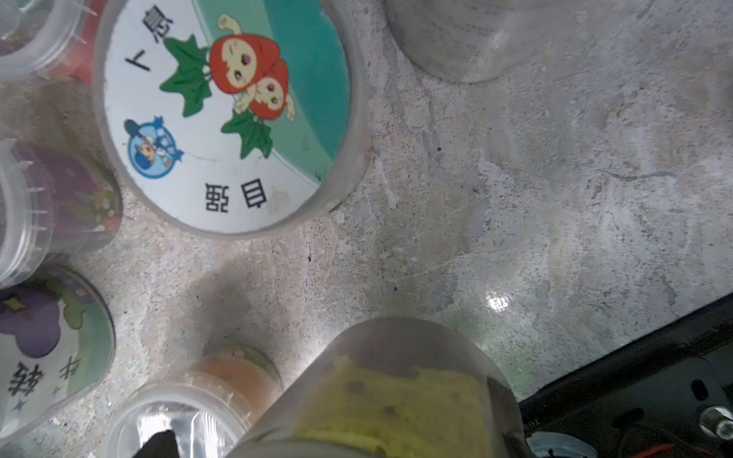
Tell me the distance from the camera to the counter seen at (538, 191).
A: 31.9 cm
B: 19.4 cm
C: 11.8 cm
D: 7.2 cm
B: 19.4 cm

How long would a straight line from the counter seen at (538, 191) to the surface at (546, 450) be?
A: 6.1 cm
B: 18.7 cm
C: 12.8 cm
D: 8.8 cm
C: 12.8 cm

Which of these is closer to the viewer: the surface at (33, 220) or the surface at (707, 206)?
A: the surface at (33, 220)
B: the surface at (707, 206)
A: the surface at (33, 220)

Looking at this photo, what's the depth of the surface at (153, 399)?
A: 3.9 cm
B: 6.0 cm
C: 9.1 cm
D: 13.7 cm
D: 13.7 cm

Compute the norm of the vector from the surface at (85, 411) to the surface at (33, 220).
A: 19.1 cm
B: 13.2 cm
B: 13.2 cm

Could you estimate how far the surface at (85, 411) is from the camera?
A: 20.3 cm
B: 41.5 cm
A: 20.3 cm

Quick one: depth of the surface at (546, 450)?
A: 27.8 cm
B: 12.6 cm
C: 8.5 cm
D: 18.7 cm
D: 18.7 cm

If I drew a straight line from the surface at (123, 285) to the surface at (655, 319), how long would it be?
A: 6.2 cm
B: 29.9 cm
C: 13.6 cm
B: 29.9 cm

